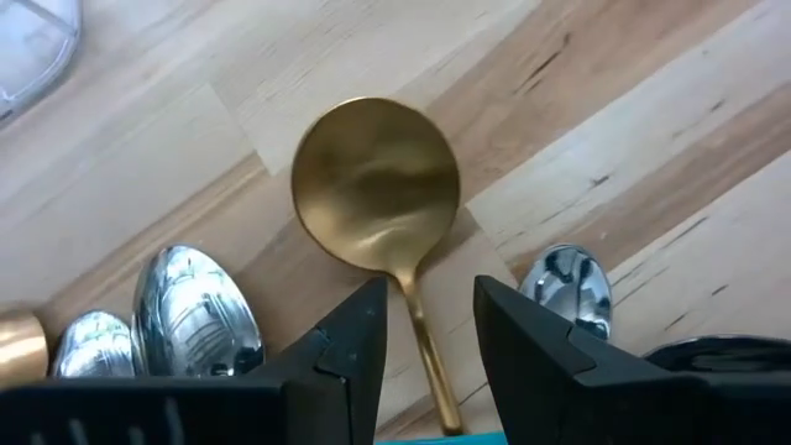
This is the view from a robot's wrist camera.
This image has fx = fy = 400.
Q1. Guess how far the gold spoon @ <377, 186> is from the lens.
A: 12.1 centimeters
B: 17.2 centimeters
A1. A: 12.1 centimeters

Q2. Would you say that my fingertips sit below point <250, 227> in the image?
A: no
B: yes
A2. B: yes

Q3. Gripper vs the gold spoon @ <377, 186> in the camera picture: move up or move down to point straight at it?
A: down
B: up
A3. B: up

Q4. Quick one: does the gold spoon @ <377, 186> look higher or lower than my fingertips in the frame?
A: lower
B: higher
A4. B: higher

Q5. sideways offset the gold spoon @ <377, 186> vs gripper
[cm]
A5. left 1.6 centimeters

